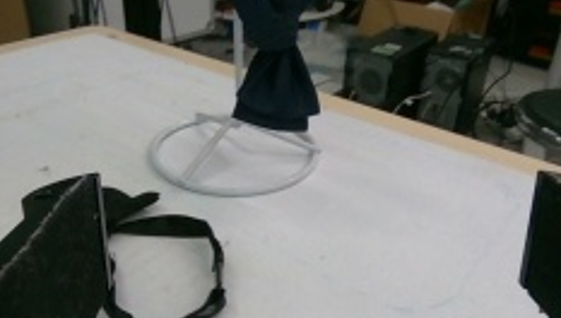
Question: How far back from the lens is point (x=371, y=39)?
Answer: Estimated at 179.0 cm.

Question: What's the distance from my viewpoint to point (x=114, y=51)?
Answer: I'd estimate 65.3 cm.

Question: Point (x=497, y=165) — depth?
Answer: It's 42.4 cm away.

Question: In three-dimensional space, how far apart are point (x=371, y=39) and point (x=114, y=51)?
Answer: Approximately 127.6 cm.

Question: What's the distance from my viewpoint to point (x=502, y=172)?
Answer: That's 41.6 cm.

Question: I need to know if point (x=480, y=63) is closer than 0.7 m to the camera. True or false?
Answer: false

